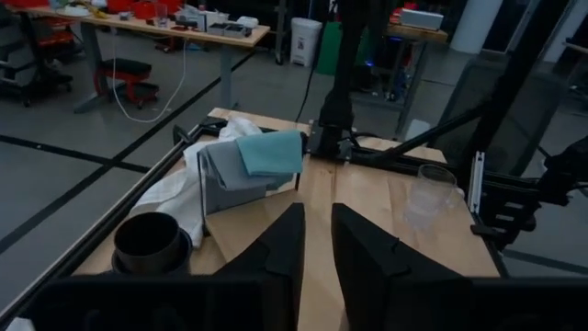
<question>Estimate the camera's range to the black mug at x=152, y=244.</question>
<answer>about 42.5 cm</answer>
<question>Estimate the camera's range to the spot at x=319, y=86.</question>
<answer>about 423.2 cm</answer>
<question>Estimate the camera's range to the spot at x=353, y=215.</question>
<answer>about 9.3 cm</answer>
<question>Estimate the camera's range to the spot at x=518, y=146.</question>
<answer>about 147.1 cm</answer>
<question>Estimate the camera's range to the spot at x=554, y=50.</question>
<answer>about 529.4 cm</answer>
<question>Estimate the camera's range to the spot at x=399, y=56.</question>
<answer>about 317.2 cm</answer>
